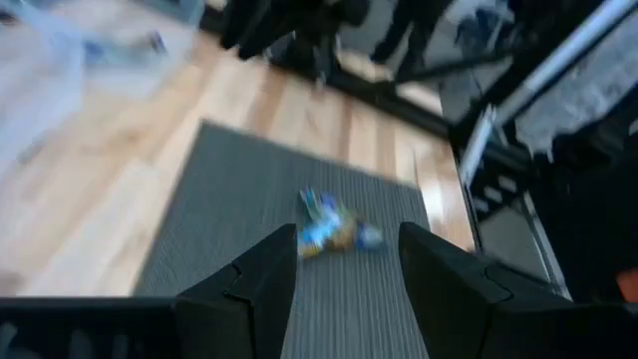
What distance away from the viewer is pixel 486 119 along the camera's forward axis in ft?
2.028

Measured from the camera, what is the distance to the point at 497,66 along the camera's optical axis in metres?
0.570

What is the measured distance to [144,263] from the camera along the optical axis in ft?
0.983

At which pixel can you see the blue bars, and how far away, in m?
[334, 229], 0.385 m

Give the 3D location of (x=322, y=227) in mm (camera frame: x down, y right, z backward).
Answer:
(53, 1, -380)

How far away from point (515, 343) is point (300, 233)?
13.46 inches

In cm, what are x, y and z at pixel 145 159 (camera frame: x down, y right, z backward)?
(-2.7, -20.2, -36.8)

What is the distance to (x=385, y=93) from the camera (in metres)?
0.671

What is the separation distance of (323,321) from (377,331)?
6.5 centimetres

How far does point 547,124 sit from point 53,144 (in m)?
2.923

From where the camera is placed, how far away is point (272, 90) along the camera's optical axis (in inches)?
21.64

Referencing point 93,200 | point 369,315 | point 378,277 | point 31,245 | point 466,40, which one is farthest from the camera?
point 466,40

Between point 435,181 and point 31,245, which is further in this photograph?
point 435,181

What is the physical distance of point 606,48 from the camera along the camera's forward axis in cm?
225.0

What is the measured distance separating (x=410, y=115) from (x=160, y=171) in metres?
0.486

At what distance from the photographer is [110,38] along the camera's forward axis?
46.5 cm

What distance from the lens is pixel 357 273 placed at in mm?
390

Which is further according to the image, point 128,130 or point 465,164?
point 465,164
